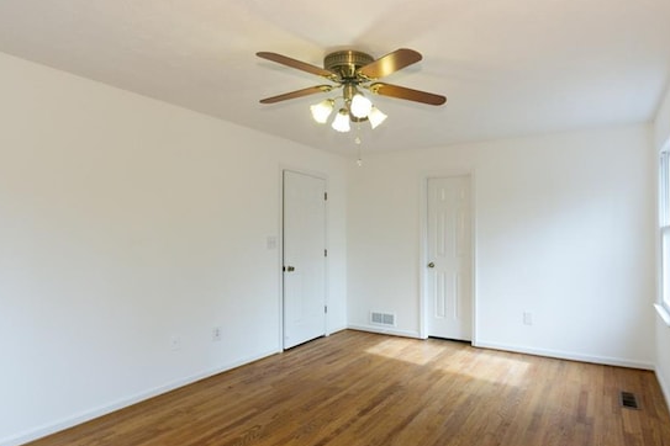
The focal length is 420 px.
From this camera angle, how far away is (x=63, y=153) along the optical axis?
281 cm

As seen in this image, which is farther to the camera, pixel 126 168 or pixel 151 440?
pixel 126 168

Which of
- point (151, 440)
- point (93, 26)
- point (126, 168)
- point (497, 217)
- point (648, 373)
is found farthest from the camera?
point (497, 217)

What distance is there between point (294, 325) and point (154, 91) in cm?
289

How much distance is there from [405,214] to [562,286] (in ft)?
6.33

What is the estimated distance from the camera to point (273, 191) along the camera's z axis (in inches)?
180

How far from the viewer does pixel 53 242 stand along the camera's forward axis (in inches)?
108

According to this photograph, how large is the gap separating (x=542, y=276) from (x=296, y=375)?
9.08 ft

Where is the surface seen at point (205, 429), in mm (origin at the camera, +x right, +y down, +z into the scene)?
(-882, 1407, 2823)

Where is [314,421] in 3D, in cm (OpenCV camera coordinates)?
(-15, 141, 294)

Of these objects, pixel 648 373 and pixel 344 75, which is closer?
pixel 344 75

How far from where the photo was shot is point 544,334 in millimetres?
4496

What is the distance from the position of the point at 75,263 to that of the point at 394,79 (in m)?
2.52

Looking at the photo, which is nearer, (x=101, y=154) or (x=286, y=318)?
(x=101, y=154)

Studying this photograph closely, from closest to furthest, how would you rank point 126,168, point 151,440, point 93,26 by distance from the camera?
1. point 93,26
2. point 151,440
3. point 126,168

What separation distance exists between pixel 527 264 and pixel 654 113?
1779mm

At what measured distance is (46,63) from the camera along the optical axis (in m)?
2.68

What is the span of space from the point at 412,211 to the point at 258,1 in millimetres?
3740

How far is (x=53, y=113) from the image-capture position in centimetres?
276

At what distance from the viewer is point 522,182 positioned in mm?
4635

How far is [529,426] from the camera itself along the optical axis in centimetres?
287

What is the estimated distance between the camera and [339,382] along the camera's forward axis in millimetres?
3722

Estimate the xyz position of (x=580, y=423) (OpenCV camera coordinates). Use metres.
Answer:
(1.71, 1.40, 2.92)
